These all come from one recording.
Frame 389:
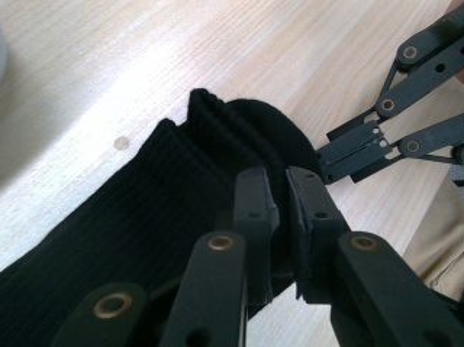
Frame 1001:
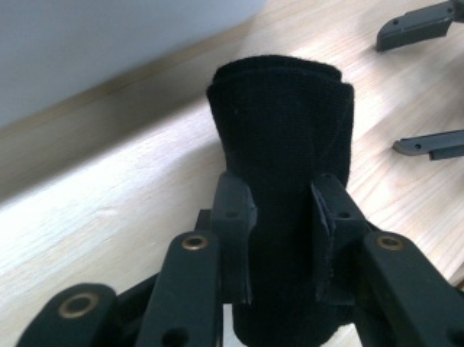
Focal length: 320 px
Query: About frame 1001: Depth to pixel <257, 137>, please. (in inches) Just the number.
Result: 3.5
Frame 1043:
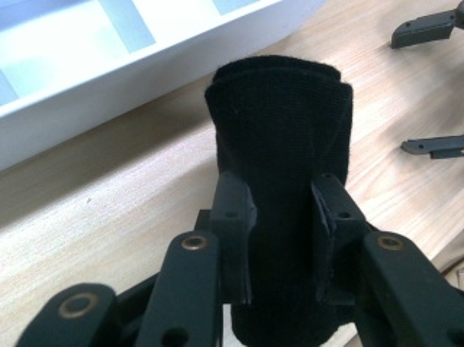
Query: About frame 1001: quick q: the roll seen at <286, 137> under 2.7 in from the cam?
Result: no
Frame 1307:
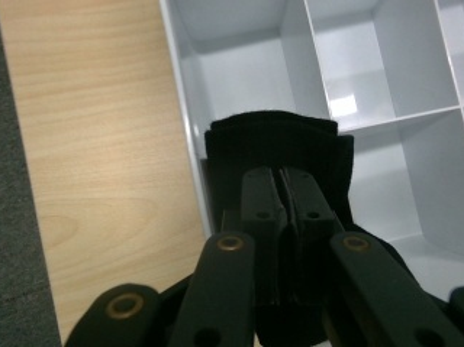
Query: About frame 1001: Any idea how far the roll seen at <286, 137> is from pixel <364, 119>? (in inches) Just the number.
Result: 4.7
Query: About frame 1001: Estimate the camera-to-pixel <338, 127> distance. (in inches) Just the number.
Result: 3.8
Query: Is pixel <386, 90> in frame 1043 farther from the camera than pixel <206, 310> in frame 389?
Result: yes
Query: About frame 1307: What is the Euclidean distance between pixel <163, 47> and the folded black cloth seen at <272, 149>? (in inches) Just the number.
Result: 5.1
